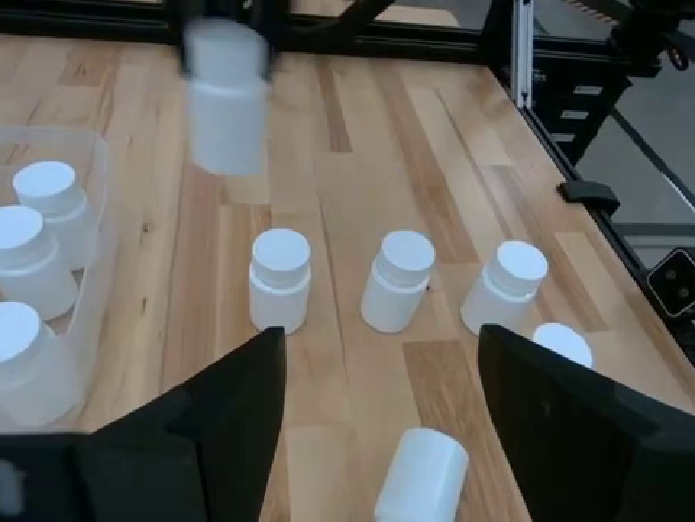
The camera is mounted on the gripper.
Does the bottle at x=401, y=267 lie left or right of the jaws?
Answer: Right
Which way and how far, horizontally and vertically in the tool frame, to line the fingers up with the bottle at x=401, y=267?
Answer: 1.0 in right, 1.8 in down
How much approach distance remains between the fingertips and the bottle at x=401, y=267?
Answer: ~7.1 in
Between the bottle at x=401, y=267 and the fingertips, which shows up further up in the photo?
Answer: The bottle at x=401, y=267
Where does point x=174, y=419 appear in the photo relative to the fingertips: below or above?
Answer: Below
